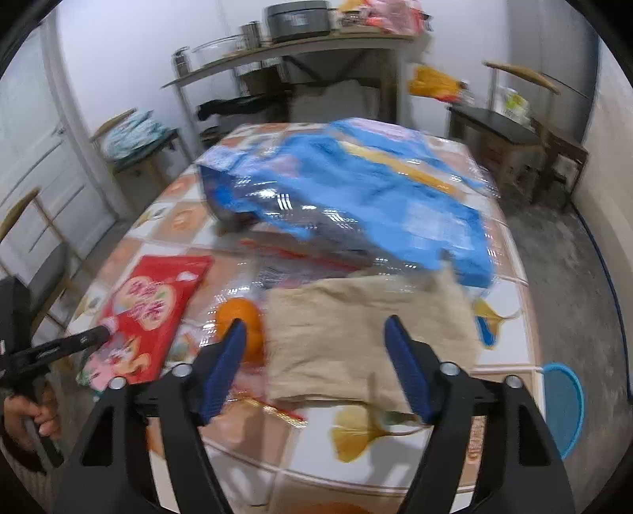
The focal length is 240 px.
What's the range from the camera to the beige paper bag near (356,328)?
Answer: ~0.162 m.
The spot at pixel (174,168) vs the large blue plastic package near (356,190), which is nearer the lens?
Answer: The large blue plastic package near (356,190).
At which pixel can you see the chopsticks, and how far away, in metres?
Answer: I'd need a view that shows the chopsticks, and this one doesn't.
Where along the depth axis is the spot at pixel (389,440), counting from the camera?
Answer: ~0.133 m.
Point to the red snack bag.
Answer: (154,305)
